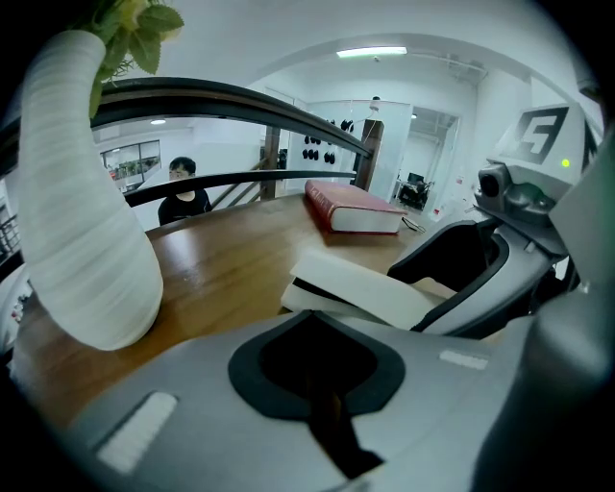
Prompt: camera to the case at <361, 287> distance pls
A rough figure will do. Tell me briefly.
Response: The depth is 5 in.

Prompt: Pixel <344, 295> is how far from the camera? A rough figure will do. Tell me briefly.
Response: Estimated at 5 in.

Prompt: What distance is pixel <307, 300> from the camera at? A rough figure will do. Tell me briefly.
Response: About 5 in.

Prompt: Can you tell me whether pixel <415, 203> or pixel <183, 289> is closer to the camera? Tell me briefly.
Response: Pixel <183, 289> is closer.

